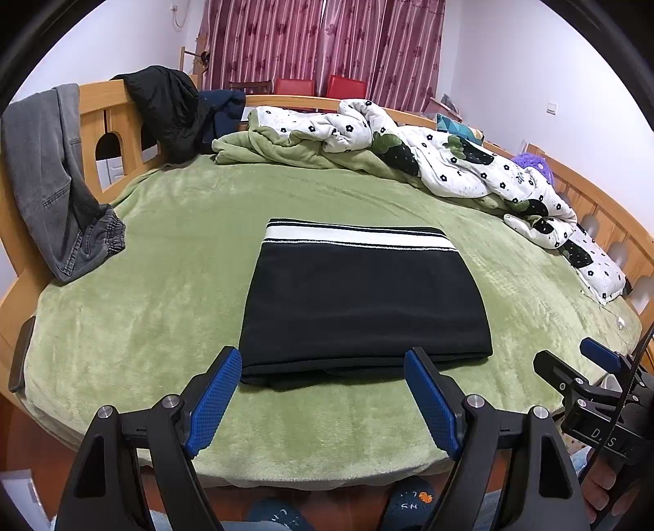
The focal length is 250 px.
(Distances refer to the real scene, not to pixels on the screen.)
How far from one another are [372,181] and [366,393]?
0.696m

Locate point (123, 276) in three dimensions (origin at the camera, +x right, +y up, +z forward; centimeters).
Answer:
(-34.2, 1.4, 33.3)

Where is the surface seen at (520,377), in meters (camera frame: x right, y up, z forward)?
(0.304, -0.144, 0.279)

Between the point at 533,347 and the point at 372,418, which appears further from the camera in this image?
the point at 533,347

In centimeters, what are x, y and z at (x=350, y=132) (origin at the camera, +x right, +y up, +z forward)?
(9.2, 50.8, 72.9)

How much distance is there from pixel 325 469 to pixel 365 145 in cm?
89.6

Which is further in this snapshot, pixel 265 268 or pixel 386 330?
pixel 265 268

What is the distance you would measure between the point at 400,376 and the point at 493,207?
847mm

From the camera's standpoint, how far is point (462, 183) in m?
0.737

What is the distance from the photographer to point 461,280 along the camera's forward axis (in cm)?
35.3

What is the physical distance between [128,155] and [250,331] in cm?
77.6

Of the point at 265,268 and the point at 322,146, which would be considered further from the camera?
the point at 322,146

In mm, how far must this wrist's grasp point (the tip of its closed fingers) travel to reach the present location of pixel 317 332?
137

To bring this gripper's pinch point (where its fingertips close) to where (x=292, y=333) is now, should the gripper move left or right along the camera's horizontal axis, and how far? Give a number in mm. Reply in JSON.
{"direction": "left", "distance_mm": 32}

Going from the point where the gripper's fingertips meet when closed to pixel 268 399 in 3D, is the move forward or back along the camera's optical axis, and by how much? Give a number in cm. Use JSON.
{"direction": "forward", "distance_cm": 10.6}

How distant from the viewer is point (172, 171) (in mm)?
708

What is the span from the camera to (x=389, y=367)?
0.262 metres

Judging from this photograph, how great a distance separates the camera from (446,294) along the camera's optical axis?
33.3 cm

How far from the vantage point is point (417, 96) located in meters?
1.891

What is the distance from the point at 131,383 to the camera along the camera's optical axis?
20.9cm

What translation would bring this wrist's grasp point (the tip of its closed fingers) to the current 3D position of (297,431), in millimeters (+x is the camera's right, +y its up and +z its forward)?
(-25, -110, 85)

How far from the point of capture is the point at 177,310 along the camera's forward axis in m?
0.302

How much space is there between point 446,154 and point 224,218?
0.801 meters

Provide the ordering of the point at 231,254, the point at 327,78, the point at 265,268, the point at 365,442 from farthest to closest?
the point at 327,78 → the point at 231,254 → the point at 265,268 → the point at 365,442

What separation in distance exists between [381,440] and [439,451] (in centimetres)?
7.2

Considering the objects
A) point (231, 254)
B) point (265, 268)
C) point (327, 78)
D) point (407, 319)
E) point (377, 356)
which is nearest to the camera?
point (377, 356)

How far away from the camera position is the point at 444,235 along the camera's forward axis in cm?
42.1
